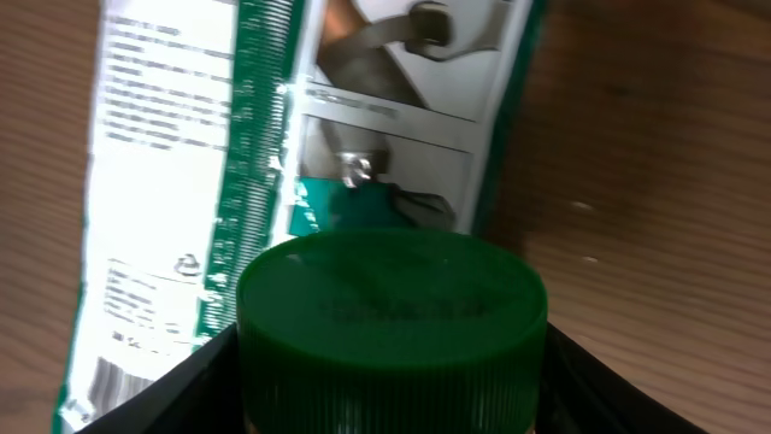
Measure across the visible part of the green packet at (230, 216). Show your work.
True size ≈ 13.7 cm
Endpoints: (86, 216), (484, 216)
Size in the image = 484 − 86 = 398 px
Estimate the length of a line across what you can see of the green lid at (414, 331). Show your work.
True size ≈ 5.8 cm
Endpoints: (239, 331), (545, 331)
Size in the image = 545 − 239 = 306 px
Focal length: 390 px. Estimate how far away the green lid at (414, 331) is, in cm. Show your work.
Depth = focal length × true size / size in the image = 390 × 5.8 / 306 = 7.4 cm
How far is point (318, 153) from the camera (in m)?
0.12
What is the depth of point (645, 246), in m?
0.12
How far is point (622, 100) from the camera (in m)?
0.12
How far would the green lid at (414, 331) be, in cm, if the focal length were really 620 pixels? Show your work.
Depth = focal length × true size / size in the image = 620 × 5.8 / 306 = 11.8 cm
